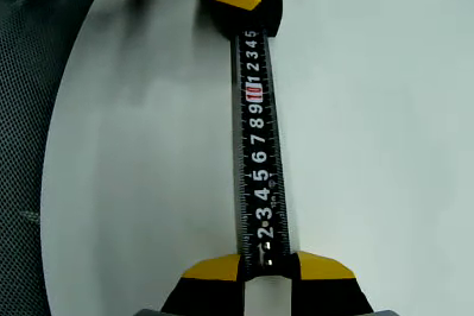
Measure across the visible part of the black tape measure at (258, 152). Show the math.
True size: about 2.2 cm
Endpoints: (236, 155), (279, 151)
Size in the image = sqrt((279 - 236)^2 + (155 - 151)^2) = 43 px
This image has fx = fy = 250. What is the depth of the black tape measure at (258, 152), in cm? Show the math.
Distance = focal length * true size / size in the image = 250 * 2.2 / 43 = 12.8 cm
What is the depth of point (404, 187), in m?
0.138
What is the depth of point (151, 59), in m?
0.173
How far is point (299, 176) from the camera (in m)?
0.142
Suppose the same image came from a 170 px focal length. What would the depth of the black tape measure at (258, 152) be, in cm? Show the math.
Distance = focal length * true size / size in the image = 170 * 2.2 / 43 = 8.7 cm
